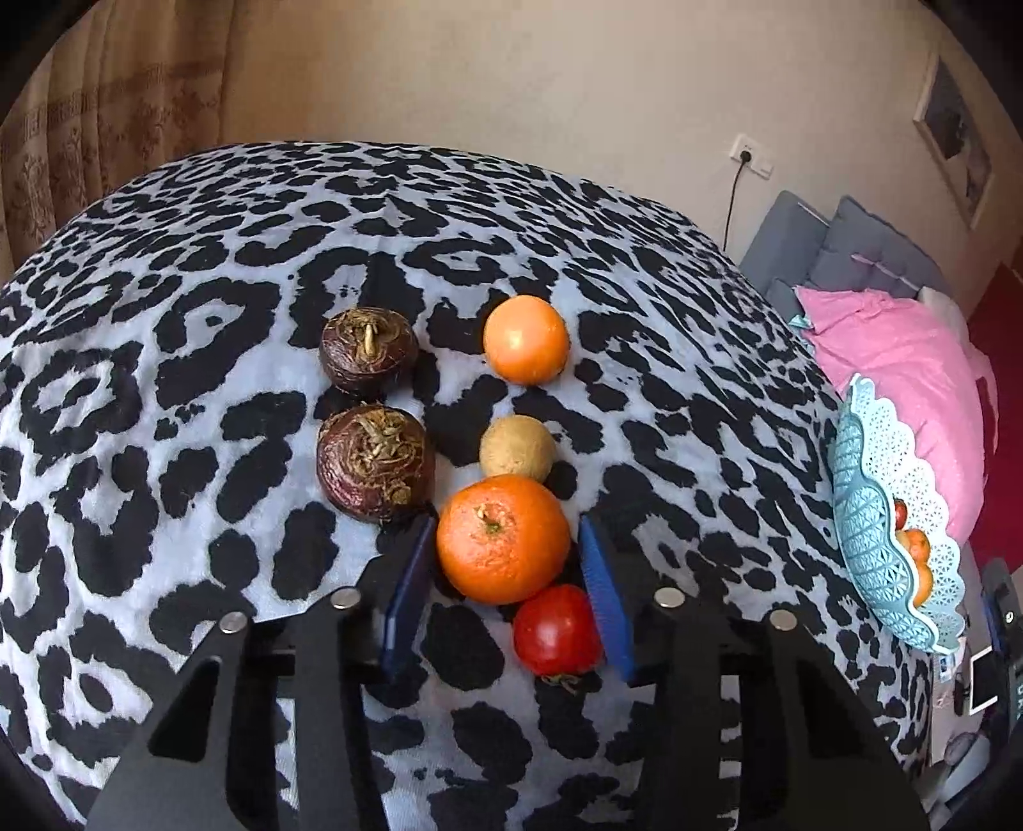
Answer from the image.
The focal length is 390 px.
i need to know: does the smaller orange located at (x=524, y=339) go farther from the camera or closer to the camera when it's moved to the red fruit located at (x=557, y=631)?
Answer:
closer
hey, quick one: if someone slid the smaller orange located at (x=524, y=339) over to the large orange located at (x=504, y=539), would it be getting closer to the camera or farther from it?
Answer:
closer
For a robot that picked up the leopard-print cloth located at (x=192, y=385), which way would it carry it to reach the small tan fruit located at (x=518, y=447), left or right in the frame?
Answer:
right
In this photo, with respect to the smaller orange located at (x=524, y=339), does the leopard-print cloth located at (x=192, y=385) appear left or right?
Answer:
left
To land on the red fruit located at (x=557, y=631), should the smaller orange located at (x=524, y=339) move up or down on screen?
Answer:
down
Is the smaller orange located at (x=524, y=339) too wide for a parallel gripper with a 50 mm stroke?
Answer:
no
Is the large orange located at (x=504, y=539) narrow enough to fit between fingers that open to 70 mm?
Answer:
yes
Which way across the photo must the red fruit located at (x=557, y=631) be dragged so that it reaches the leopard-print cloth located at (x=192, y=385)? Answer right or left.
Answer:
left
